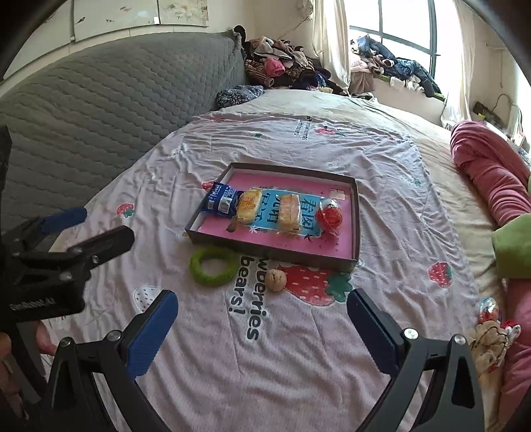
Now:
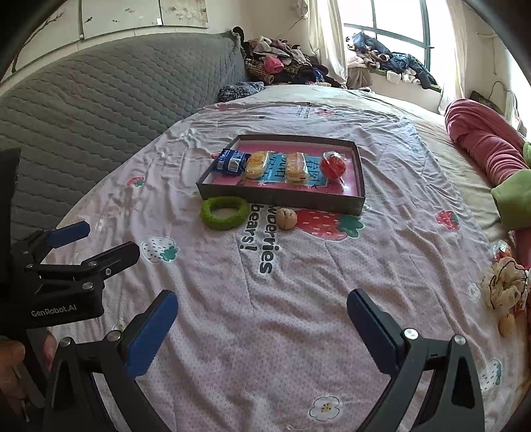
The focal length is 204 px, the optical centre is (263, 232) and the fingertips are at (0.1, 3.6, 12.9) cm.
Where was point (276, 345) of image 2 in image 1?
[259, 406]
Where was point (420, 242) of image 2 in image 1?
[408, 307]
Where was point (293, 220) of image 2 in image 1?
[282, 283]
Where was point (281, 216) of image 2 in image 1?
[270, 279]
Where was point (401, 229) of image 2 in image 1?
[390, 292]
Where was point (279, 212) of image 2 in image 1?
[269, 274]
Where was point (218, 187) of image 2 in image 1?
[207, 236]
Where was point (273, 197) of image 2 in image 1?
[264, 251]
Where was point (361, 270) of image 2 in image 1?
[342, 341]
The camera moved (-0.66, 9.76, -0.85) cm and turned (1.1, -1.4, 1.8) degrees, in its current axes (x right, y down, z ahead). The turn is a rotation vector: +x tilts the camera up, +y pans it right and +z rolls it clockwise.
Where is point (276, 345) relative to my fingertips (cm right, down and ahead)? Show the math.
Match in image 1: (259, 406)
Lens distortion: too large to triangulate
Depth ≈ 18.3 cm
Right of the camera ≈ 1.3 cm
Down from the camera ≈ 11.4 cm
Offset = (right, down, depth) - fingertips = (1.3, 11.4, 18.3) - (0.1, 3.6, 12.9) = (1.2, 7.8, 5.4) cm
Would the fingertips close on that exact spot? no
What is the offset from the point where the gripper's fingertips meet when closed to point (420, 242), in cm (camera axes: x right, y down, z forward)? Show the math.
Match in image 1: (408, 307)
Lens distortion: too large to triangulate
Depth ≈ 24.6 cm
Right of the camera ≈ 24.3 cm
Down from the camera ≈ 1.5 cm
Offset = (right, down, depth) - fingertips = (24.3, 1.5, 24.6) - (0.1, 3.6, 12.9) = (24.2, -2.1, 11.7) cm
Would the fingertips close on that exact spot? no
